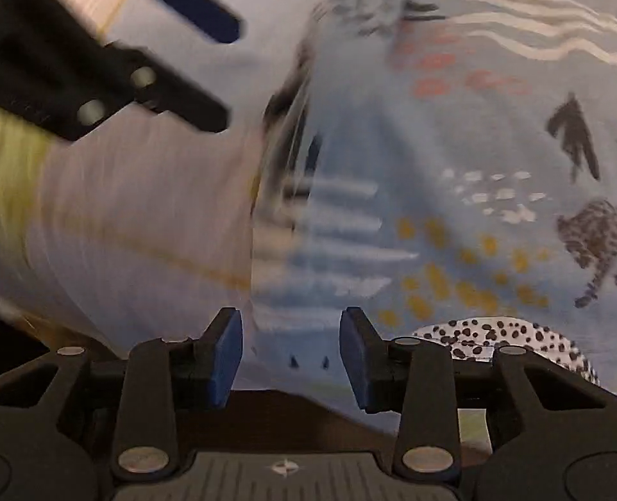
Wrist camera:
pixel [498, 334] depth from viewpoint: 17.8 cm
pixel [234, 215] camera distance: 21.3 cm
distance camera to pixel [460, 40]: 21.8 cm
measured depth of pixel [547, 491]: 5.0 cm
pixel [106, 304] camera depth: 21.7 cm
